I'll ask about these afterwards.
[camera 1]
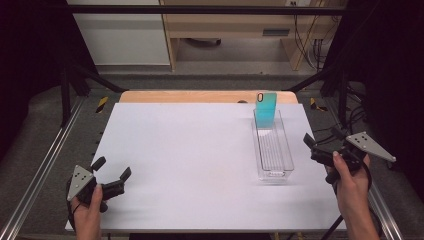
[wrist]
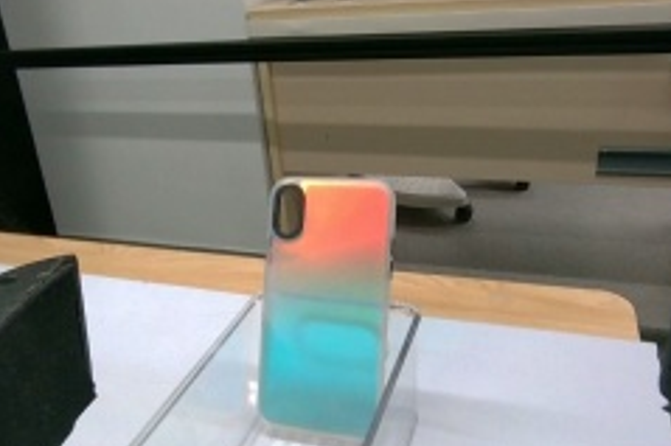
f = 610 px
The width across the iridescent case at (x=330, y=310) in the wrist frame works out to 0.07 meters.
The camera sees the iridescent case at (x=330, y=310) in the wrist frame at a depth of 0.34 meters.
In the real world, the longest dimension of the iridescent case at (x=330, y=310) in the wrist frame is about 0.14 meters.
